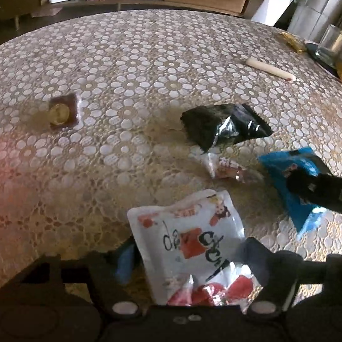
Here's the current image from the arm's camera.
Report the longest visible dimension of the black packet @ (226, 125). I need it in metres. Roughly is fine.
~0.07 m
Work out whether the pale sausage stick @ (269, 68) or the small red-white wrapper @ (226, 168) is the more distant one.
The pale sausage stick
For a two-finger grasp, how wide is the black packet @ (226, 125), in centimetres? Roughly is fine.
~4 cm
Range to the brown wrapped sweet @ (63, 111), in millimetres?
~181 mm
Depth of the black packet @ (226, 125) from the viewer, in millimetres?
~198 mm
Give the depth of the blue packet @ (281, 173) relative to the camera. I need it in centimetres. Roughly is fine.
~19 cm
